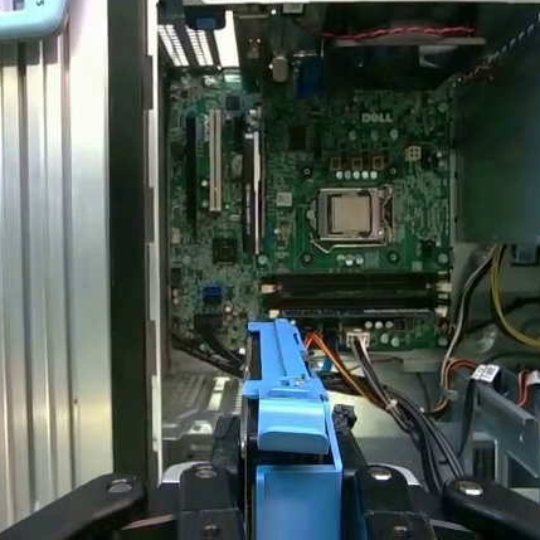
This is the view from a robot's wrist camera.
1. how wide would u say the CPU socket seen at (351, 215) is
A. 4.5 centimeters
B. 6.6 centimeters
B
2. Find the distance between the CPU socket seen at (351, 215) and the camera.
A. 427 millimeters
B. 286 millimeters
A
